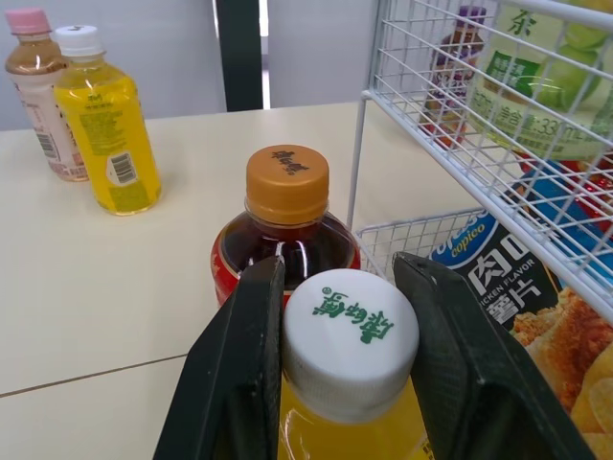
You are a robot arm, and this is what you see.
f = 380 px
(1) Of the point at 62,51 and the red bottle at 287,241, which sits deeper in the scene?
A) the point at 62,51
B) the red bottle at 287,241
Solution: A) the point at 62,51
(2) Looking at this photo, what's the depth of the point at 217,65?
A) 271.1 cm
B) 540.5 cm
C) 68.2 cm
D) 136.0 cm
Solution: C) 68.2 cm
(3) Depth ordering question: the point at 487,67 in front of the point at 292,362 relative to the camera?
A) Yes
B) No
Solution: B) No
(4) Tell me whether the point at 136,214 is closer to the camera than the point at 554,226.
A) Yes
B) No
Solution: B) No
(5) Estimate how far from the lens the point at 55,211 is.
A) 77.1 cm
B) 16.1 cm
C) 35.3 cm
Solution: C) 35.3 cm
